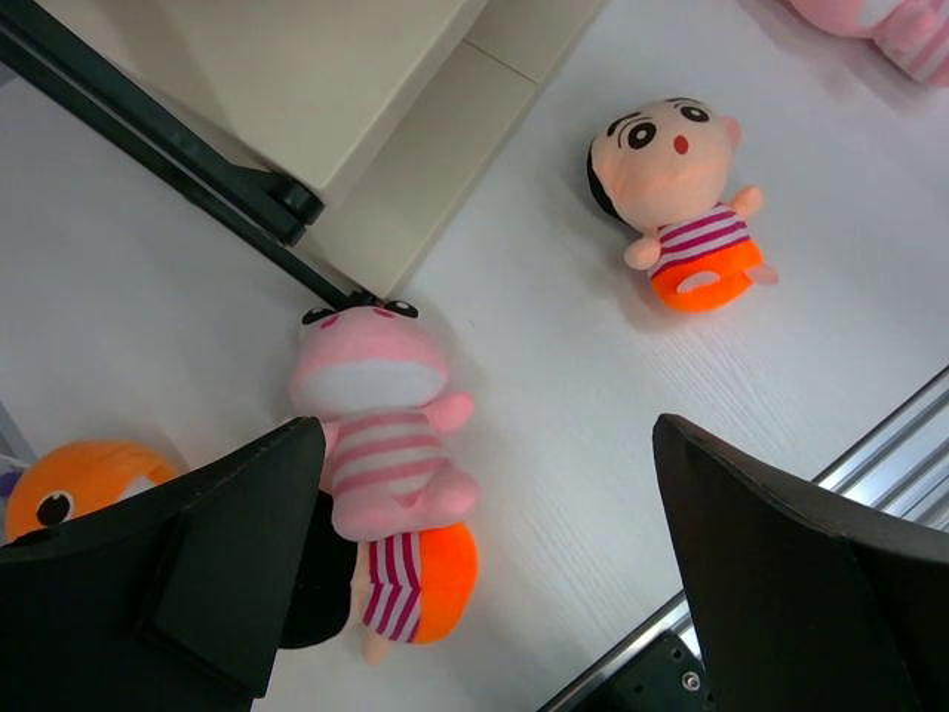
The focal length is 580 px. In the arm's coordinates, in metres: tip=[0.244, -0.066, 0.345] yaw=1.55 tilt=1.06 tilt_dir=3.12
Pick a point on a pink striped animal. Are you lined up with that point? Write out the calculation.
Pink striped animal: at (378, 430)
Going straight down, the gripper lands at: (491, 456)
Offset right in the picture ≈ -0.074 m
Offset up in the picture ≈ 0.014 m
Picture right, in the arm's axes = (cos(yaw), sin(yaw)) = (cos(1.55), sin(1.55)) = (0.021, 1.000)
Picture up, in the arm's axes = (-sin(yaw), cos(yaw)) = (-1.000, 0.021)
Move = offset right × picture right + offset up × picture up = -0.074 × (0.021, 1.000) + 0.014 × (-1.000, 0.021) = (-0.016, -0.074) m
Target = tip + move = (0.244, -0.066) + (-0.016, -0.074) = (0.228, -0.140) m
Distance to move = √((-0.016)² + (-0.074)²) = 0.076 m
Lined up (within 0.02 m)? 0.076 ≥ 0.02, so no
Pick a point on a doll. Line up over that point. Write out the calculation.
Doll: at (423, 586)
Going straight down, the gripper lands at: (491, 456)
Offset right in the picture ≈ -0.045 m
Offset up in the picture ≈ -0.088 m
Picture right, in the arm's axes = (cos(yaw), sin(yaw)) = (cos(1.55), sin(1.55)) = (0.021, 1.000)
Picture up, in the arm's axes = (-sin(yaw), cos(yaw)) = (-1.000, 0.021)
Move = offset right × picture right + offset up × picture up = -0.045 × (0.021, 1.000) + (-0.088) × (-1.000, 0.021) = (0.087, -0.047) m
Target = tip + move = (0.244, -0.066) + (0.087, -0.047) = (0.331, -0.113) m
Distance to move = √(0.087² + (-0.047)²) = 0.099 m
Lined up already (within 0.02 m)? 0.099 ≥ 0.02, so no
